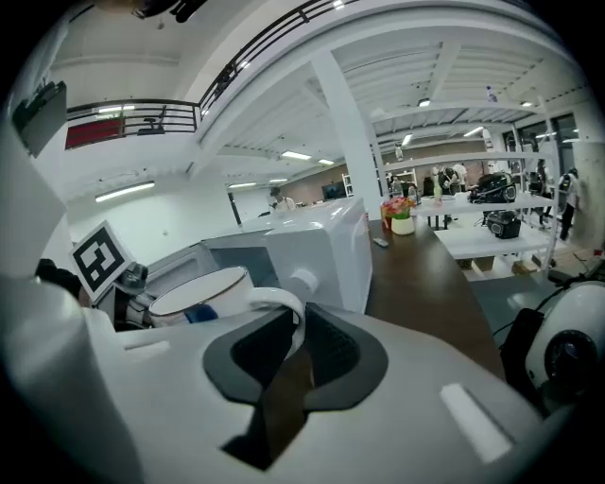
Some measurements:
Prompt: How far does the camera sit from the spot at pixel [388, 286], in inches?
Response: ~13.7in

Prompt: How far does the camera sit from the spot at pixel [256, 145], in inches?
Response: ~111.2in

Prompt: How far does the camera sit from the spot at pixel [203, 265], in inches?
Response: ~15.0in

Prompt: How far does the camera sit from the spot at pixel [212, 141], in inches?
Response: ~68.8in

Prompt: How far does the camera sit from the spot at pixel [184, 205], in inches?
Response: ~107.1in

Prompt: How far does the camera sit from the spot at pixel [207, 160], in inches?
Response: ~88.6in

